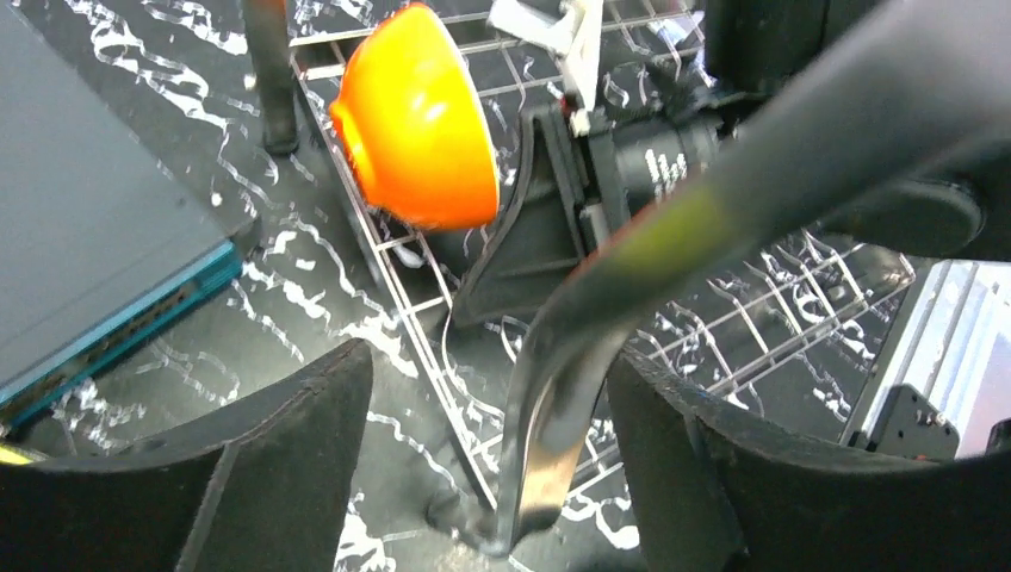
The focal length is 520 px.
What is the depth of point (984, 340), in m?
0.503
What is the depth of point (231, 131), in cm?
33.4
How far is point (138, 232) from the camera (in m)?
0.259
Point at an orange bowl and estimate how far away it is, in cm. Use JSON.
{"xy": [405, 110], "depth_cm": 22.7}
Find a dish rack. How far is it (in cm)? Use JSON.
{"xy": [791, 298], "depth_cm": 44.1}
